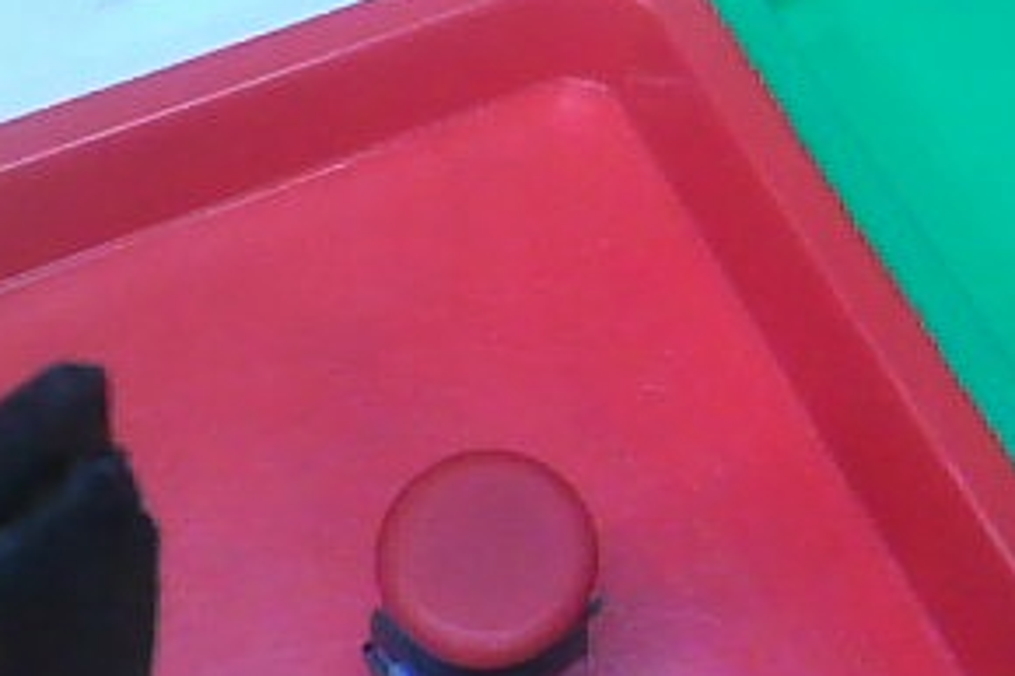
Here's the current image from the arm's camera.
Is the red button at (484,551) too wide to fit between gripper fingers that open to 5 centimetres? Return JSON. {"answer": false}
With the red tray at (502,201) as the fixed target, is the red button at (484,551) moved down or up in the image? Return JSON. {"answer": "up"}
